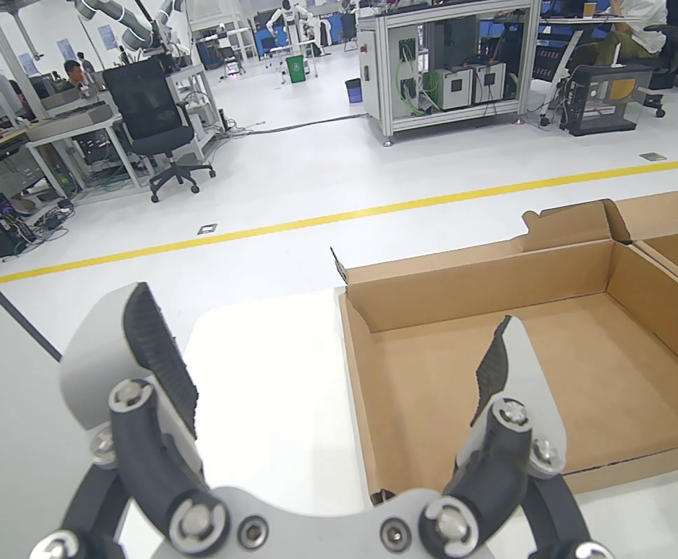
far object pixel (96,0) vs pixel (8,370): Pixel (96,0).
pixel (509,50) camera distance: 2.91 meters.
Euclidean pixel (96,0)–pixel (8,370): 3.39 meters.
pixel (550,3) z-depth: 2.63 meters.
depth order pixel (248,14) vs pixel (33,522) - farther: Pixel (248,14).
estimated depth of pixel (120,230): 2.58 meters.
